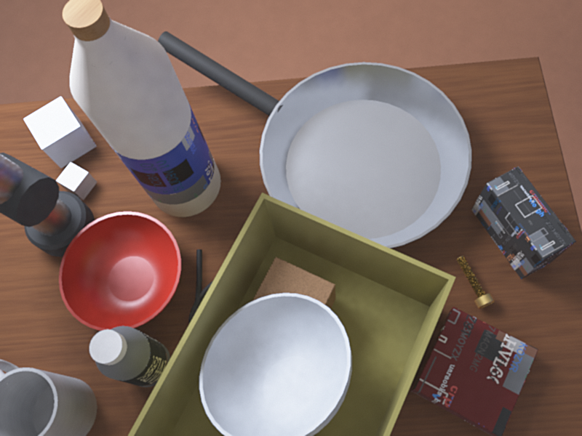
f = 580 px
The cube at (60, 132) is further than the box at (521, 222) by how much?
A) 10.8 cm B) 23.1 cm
A
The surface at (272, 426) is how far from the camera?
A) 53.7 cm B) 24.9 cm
A
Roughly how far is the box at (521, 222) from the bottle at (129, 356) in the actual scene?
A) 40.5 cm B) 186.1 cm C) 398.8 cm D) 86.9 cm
A
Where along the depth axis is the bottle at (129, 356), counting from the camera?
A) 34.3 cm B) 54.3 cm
B
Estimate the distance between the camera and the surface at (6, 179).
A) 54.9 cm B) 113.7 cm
A
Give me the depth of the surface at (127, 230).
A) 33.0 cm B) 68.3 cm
B
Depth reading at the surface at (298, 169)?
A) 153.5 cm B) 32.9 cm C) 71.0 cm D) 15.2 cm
C
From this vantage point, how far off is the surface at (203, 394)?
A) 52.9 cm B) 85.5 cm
A
